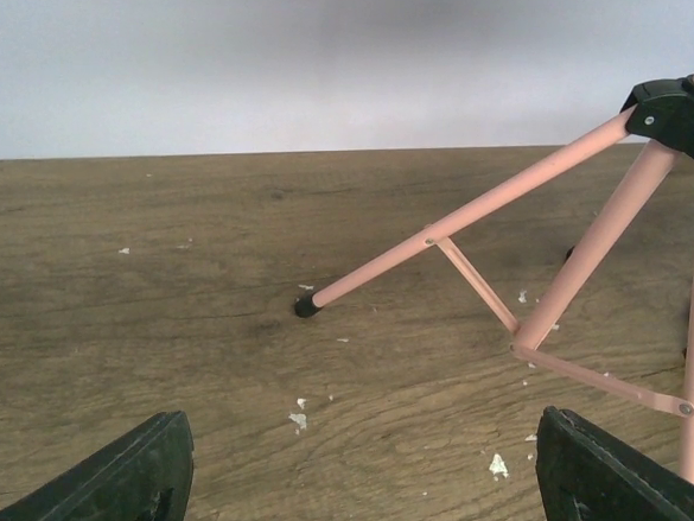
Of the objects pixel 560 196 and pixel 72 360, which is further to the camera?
pixel 560 196

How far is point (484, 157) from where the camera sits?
0.69 m

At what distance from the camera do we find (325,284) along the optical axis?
474mm

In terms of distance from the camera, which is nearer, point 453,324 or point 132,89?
point 453,324

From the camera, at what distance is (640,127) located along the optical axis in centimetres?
24.6

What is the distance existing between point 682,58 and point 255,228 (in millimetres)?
692

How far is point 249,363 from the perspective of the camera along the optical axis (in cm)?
40.0

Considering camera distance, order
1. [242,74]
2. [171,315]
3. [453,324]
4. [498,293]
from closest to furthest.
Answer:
[171,315] < [453,324] < [498,293] < [242,74]

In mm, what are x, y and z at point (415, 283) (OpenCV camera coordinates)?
(73, 24, 492)

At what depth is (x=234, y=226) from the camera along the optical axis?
0.52 m

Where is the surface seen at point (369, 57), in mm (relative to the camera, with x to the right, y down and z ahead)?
(28, -246, 566)

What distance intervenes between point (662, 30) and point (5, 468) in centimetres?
89.0

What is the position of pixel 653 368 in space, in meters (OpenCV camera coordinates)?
(0.310, 0.109, 0.454)

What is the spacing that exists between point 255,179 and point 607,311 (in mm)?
436

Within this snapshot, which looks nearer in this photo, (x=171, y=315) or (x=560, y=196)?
(x=171, y=315)

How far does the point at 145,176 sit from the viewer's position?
1.812 feet

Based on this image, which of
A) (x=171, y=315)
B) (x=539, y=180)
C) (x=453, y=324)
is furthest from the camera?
(x=453, y=324)

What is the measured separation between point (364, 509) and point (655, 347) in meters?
0.36

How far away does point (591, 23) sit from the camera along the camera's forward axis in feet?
2.00

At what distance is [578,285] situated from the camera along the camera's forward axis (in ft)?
1.08

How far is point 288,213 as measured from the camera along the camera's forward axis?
54.3 centimetres

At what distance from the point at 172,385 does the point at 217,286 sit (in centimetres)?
10.9

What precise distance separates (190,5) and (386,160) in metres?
0.30
